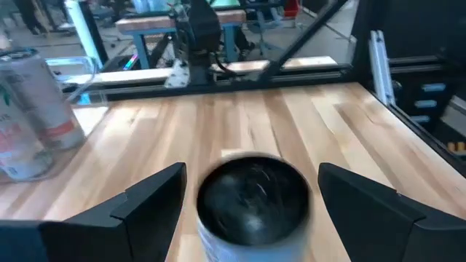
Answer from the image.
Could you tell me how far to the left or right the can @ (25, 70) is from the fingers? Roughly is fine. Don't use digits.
thirty centimetres to the left
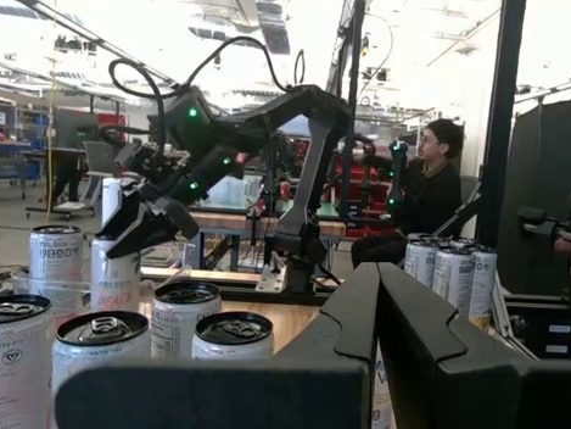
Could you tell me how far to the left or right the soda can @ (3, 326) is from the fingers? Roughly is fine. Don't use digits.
twenty-four centimetres to the left
